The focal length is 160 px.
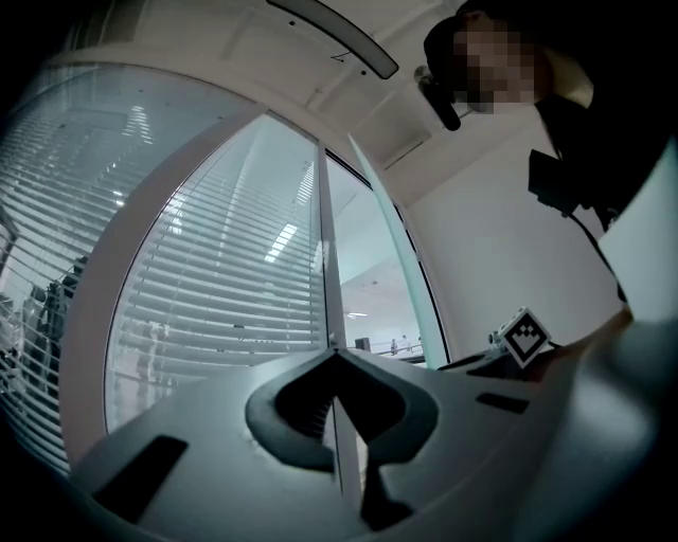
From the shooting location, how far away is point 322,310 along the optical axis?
378 mm

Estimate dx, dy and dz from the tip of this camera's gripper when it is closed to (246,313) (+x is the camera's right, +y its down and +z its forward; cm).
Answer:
(-17.5, 2.6, 15.5)

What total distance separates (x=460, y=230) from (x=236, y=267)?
1.322m

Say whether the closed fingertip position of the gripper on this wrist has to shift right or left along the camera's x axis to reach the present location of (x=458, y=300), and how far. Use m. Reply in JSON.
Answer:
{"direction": "right", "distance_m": 0.816}

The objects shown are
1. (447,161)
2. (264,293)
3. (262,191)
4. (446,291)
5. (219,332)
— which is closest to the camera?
(219,332)

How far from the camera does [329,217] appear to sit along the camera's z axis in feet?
1.832

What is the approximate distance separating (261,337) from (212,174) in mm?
418

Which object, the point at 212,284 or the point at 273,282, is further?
the point at 273,282

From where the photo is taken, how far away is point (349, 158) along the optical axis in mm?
1139

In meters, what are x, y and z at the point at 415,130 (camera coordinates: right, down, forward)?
(1.188, -2.130, 1.816)

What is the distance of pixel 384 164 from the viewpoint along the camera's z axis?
2328 millimetres

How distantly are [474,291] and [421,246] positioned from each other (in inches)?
20.72

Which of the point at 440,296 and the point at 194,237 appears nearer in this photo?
the point at 194,237

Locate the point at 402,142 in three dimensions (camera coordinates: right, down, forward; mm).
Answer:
(1012, -2019, 2009)

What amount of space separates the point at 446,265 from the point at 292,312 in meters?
1.130

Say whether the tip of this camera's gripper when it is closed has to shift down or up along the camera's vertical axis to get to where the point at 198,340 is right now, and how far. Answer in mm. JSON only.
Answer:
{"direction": "down", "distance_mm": 56}

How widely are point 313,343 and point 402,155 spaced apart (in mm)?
2843

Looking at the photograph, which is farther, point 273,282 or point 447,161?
point 447,161

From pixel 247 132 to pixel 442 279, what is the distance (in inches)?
54.91

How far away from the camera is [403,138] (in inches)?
76.73

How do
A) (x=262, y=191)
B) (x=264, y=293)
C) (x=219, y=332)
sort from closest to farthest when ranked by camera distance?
(x=219, y=332) → (x=264, y=293) → (x=262, y=191)

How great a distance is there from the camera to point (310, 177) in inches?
24.75

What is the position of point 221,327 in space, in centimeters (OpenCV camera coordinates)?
(-19.4, 9.6, 22.6)

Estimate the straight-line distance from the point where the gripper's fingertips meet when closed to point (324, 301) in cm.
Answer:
28.6

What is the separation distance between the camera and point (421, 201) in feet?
4.114

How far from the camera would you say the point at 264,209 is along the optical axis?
0.394 meters

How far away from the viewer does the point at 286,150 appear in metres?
0.603
